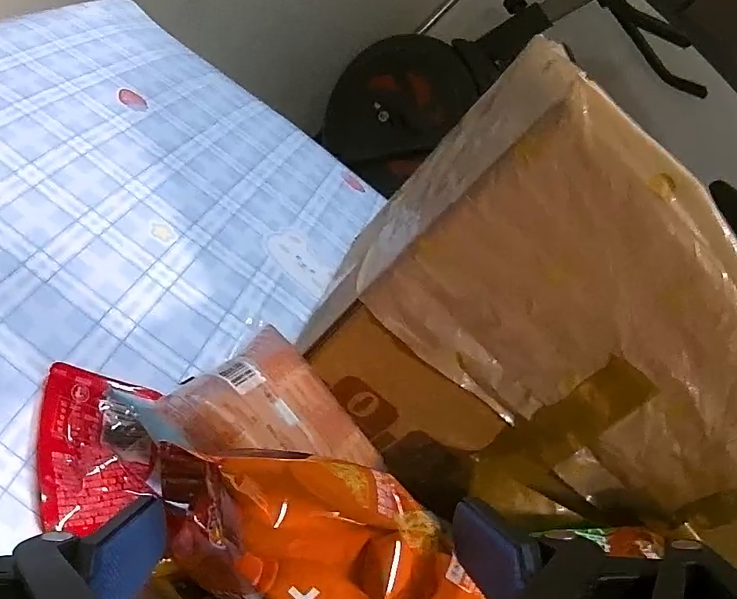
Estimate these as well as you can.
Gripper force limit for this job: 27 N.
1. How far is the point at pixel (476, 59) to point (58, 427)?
1.207 m
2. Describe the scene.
A gripper's dark fingers reach in from the bottom edge toward several shiny packets in red, orange and pale pink. A big brown box with tape on it stands to the right, and a light blue plaid surface fills the left. Black equipment with a round part is in the background.
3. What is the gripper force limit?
The gripper force limit is 27 N.
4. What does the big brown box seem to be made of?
It seems to be made of cardboard.
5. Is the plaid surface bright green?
No, it's light blue.
